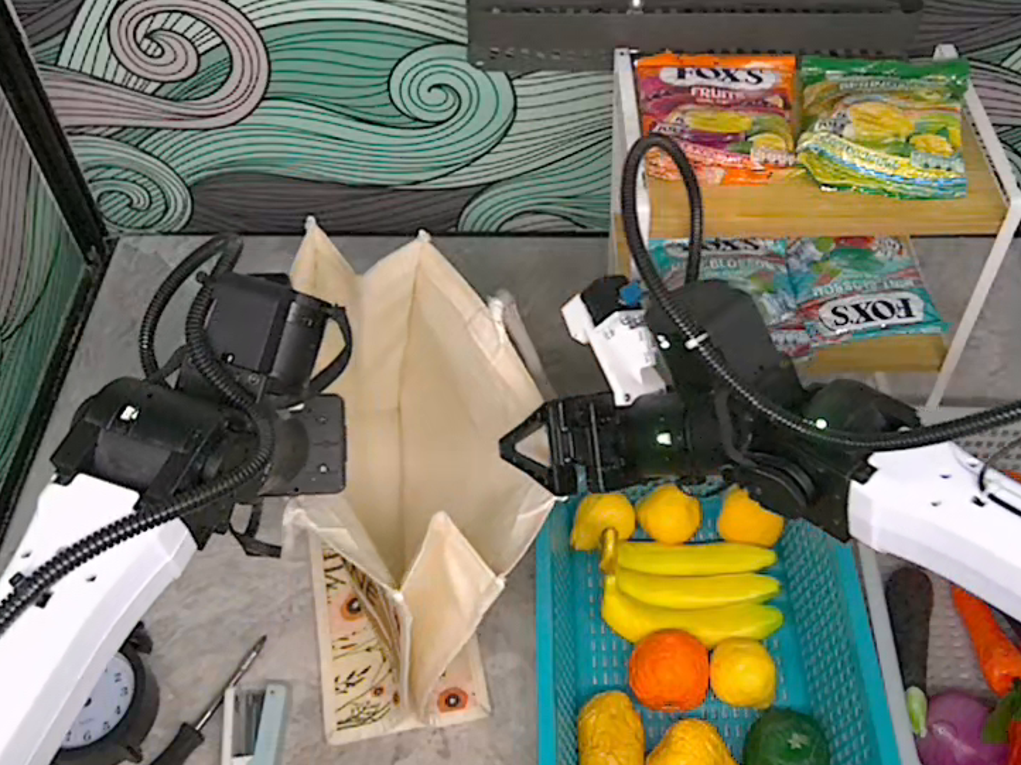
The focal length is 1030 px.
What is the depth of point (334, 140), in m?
1.19
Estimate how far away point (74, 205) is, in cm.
120.7
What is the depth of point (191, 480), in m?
0.49
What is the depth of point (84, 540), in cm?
46.1
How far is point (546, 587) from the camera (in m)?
0.84
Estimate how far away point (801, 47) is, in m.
0.93
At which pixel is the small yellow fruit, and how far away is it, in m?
(744, 675), 0.839 m
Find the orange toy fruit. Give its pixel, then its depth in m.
(669, 669), 0.832 m
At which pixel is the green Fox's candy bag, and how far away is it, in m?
(871, 125), 0.793 m
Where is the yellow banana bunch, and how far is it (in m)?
(714, 591), 0.905 m
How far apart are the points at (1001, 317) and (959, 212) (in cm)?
44.7
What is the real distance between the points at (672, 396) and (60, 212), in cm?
84.6
